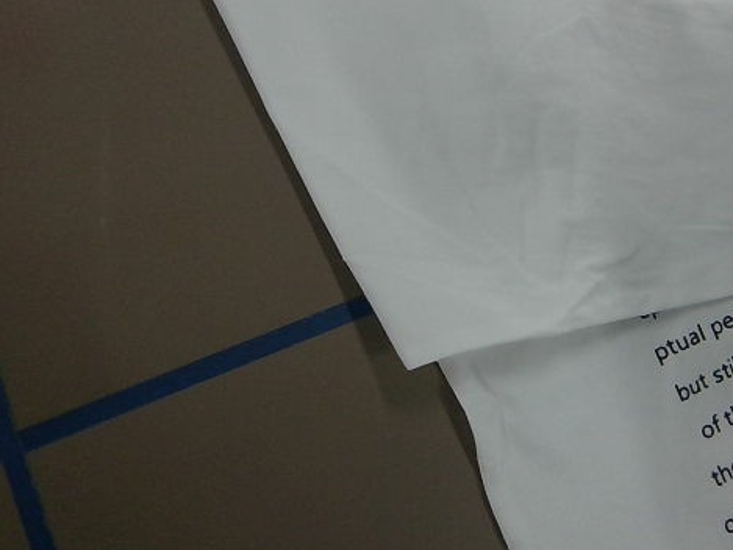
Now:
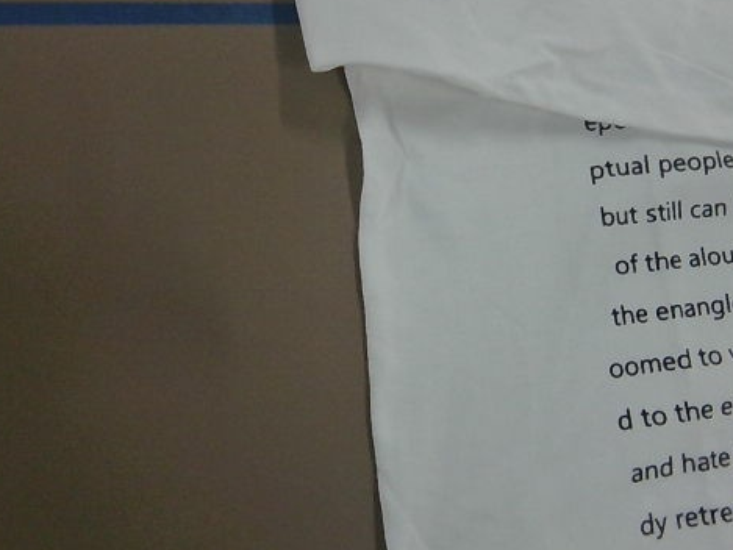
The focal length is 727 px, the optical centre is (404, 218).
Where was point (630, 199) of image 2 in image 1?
[696, 368]
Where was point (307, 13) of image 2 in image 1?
[386, 317]
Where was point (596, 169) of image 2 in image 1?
[660, 350]
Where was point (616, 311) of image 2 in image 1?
[715, 473]
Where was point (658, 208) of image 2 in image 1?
[722, 367]
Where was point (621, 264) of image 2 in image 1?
[706, 429]
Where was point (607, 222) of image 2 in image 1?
[684, 397]
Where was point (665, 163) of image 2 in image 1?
[716, 325]
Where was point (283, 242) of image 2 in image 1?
[425, 521]
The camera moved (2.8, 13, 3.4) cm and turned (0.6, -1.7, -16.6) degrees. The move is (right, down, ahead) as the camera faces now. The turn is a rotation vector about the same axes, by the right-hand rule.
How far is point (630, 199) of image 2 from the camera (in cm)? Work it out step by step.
Same point in image 1: (696, 368)
Lens distortion: small
With the camera's turn undone = (696, 368) rotated by (-0.6, 1.7, 16.6) degrees = (665, 459)
Parallax in y = 459 - 199 = 260 px
Pixels from centre = 459 - 218 = 241 px
Depth = (focal length * move down - pixels from centre * move ahead) / parallax = (727 * 13 - 241 * 3.4) / 260 = (9451 - 819.4) / 260 = 8631.6 / 260 = 33.2 cm
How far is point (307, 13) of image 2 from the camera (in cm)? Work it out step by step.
Same point in image 1: (386, 317)
Lens distortion: small
With the camera's turn undone = (386, 317) rotated by (-0.6, 1.7, 16.6) degrees = (379, 318)
Parallax in y = 318 - 13 = 305 px
Pixels from centre = 318 - 218 = 100 px
Depth = (focal length * move down - pixels from centre * move ahead) / parallax = (727 * 13 - 100 * 3.4) / 305 = (9451 - 340) / 305 = 9111 / 305 = 29.9 cm
